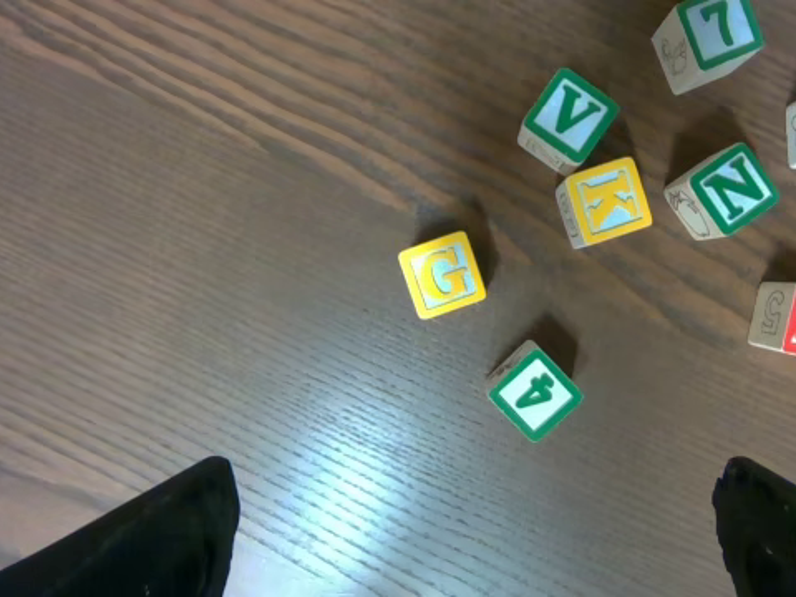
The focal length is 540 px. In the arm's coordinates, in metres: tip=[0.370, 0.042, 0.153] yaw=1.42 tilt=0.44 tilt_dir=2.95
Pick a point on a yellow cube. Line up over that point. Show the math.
Yellow cube: at (440, 267)
Going straight down, the gripper lands at: (462, 365)
Error right in the picture ≈ -0.010 m
Error up in the picture ≈ 0.044 m
Picture right, in the arm's axes = (cos(yaw), sin(yaw)) = (cos(1.42), sin(1.42)) = (0.150, 0.989)
Picture up, in the arm's axes = (-sin(yaw), cos(yaw)) = (-0.989, 0.150)
Move = error right · picture right + error up · picture up = -0.010 · (0.150, 0.989) + 0.044 · (-0.989, 0.150) = (-0.045, -0.003) m
Goal = tip + move = (0.370, 0.042) + (-0.045, -0.003) = (0.325, 0.039) m
Length of the move = √((-0.045)² + (-0.003)²) = 0.045 m
Already lined up (within 0.02 m)? 0.045 ≥ 0.02, so no
